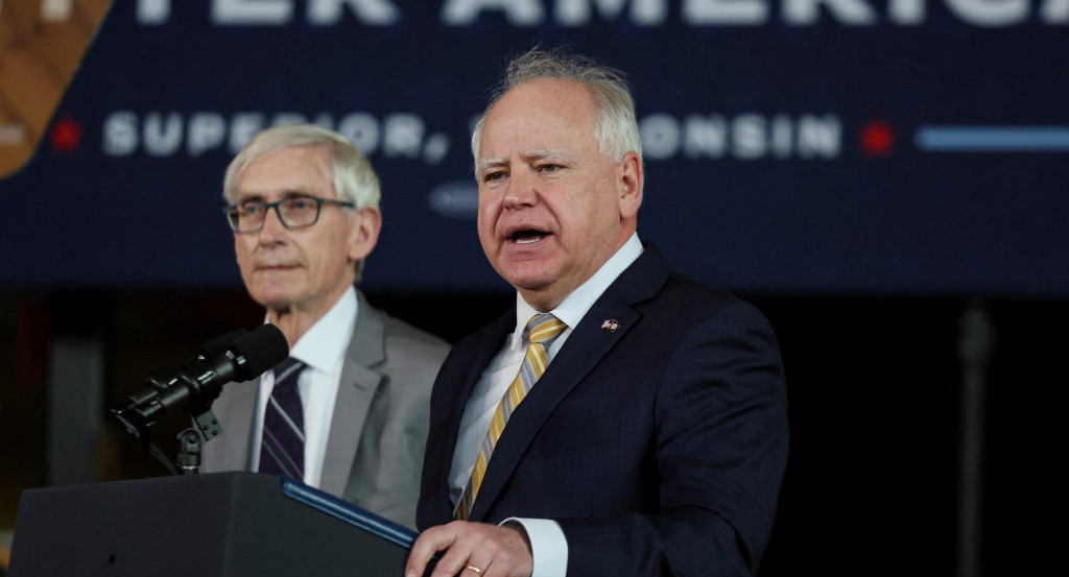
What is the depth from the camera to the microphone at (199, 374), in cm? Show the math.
Edge pixels: (122, 427), (283, 333)
Actual size across the view ~ 18.4 cm
Apparent size = sqrt((283 - 122)**2 + (427 - 333)**2) = 186 px
Focal length ~ 4700 px
Depth = focal length * actual size / apparent size = 4700 * 18.4 / 186 = 464.9 cm
